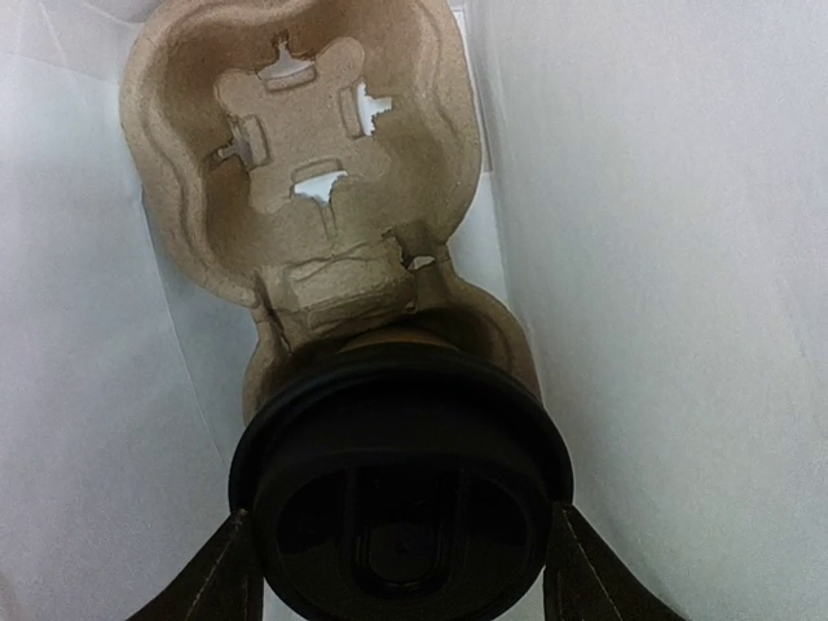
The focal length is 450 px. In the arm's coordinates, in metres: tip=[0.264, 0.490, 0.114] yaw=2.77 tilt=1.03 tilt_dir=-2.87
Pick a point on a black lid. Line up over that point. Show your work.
Black lid: at (404, 511)
Spot straight below the gripper: (402, 537)
Gap right in the picture ≈ -0.005 m
Gap up in the picture ≈ 0.009 m
Picture right, in the arm's axes = (cos(yaw), sin(yaw)) = (cos(2.77), sin(2.77)) = (-0.932, 0.363)
Picture up, in the arm's axes = (-sin(yaw), cos(yaw)) = (-0.363, -0.932)
Move = gap right × picture right + gap up × picture up = -0.005 × (-0.932, 0.363) + 0.009 × (-0.363, -0.932) = (0.001, -0.010) m
New position = tip + move = (0.264, 0.490) + (0.001, -0.010) = (0.265, 0.480) m
Length of the move = √(0.001² + (-0.010)²) = 0.010 m
Lined up before the move (within 0.02 m)? 0.010 < 0.02, so yes
